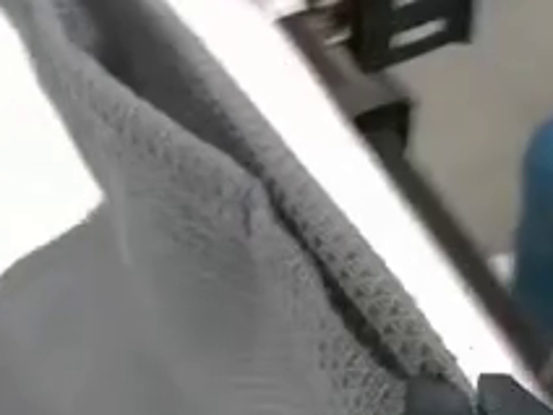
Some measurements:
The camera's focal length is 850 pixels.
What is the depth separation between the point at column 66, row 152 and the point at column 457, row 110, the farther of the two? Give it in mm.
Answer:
The point at column 457, row 110 sits 1287 millimeters further back.
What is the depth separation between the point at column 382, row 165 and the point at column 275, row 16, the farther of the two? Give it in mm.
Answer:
The point at column 275, row 16 sits 76 millimeters further back.
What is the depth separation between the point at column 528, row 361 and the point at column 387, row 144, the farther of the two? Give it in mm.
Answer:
The point at column 387, row 144 sits 87 millimeters further back.
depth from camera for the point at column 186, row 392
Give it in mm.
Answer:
Its depth is about 371 millimeters.
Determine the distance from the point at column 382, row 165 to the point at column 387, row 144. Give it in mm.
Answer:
Around 15 millimeters.
